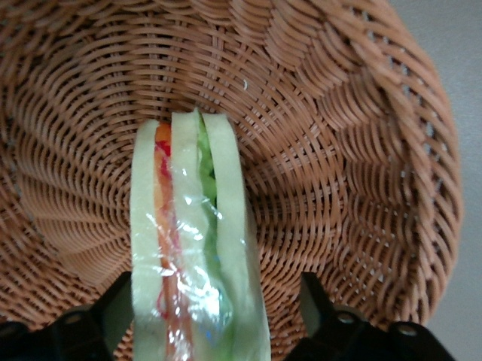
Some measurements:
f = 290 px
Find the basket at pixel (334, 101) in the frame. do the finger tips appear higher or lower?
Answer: In the frame, the finger tips appear lower than the basket at pixel (334, 101).
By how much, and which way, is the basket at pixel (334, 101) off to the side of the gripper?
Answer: I'd say 0.053 m to the right.
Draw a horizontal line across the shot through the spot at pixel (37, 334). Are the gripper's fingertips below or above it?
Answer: The gripper's fingertips appear above the spot at pixel (37, 334) in the shot.
